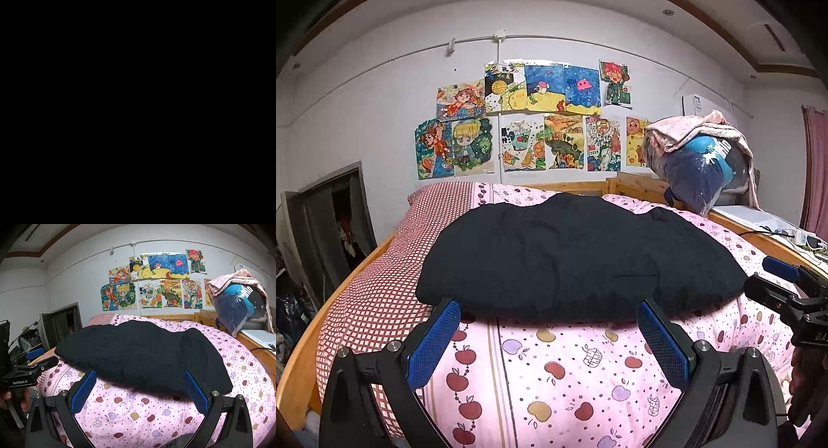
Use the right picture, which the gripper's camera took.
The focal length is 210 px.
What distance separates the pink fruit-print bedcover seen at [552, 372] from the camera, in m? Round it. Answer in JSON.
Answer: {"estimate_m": 0.17}
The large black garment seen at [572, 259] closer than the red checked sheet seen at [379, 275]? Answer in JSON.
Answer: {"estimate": true}
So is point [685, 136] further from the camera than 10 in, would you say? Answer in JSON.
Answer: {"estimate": true}
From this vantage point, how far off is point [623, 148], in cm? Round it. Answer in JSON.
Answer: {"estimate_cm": 131}
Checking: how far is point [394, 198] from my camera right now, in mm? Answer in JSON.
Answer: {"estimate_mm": 1099}
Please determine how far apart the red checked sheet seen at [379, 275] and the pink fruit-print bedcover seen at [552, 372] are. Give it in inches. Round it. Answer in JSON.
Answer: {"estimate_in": 12}
